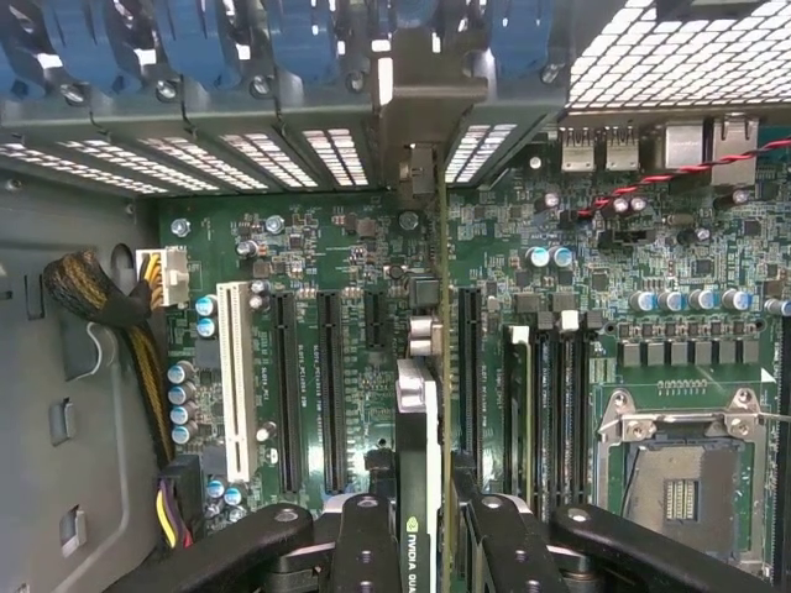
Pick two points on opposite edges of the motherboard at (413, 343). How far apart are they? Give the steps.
Physical size: about 27.6 cm
Edge pixels: (168, 326), (780, 369)
Apparent size = sqrt((780 - 168)^2 + (369 - 326)^2) = 614 px
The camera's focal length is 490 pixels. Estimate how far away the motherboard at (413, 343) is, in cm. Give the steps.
Distance = focal length * physical size / apparent size = 490 * 27.6 / 614 = 22.0 cm
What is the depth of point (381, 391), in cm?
21.9
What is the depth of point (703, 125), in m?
0.184
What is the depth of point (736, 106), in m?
0.169
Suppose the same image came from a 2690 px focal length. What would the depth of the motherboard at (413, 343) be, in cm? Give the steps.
Distance = focal length * physical size / apparent size = 2690 * 27.6 / 614 = 120.9 cm
